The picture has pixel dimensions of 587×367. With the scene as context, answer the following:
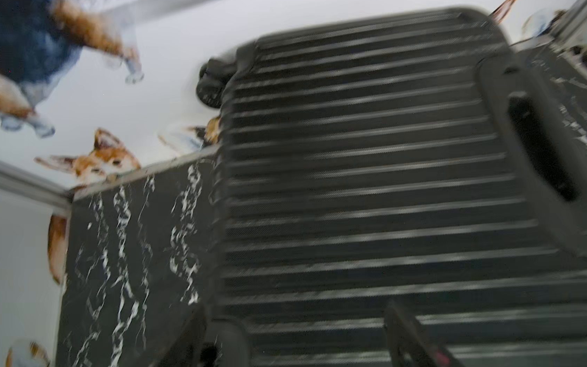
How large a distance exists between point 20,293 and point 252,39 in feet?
1.957

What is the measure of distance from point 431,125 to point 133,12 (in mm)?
382

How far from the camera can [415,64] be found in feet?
0.882

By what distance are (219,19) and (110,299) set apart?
47.8 centimetres

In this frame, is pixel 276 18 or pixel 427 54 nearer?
pixel 427 54

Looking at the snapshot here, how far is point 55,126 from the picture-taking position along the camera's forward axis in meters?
0.418

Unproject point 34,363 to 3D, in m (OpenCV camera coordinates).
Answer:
(-0.457, 0.298, 0.420)

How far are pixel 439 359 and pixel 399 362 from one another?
26mm

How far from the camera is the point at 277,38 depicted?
339mm

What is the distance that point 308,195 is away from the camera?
0.750ft

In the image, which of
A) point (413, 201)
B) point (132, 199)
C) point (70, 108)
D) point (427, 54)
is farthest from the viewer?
point (132, 199)

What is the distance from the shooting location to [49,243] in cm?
50.7

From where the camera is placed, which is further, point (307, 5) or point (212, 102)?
point (212, 102)

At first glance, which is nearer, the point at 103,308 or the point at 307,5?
the point at 307,5

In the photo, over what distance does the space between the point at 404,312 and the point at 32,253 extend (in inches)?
27.04

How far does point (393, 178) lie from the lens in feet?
0.699

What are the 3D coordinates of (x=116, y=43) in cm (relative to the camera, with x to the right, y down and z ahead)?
(-24.8, -18.4, 33.2)

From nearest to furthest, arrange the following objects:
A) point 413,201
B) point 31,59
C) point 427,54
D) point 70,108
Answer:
point 413,201 → point 427,54 → point 31,59 → point 70,108

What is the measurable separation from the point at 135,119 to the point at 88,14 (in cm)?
18.3

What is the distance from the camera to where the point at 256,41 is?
1.134 feet

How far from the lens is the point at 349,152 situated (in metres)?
0.234

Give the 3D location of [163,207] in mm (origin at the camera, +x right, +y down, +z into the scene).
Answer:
(-264, 44, 480)

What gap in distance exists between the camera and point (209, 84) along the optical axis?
420 mm
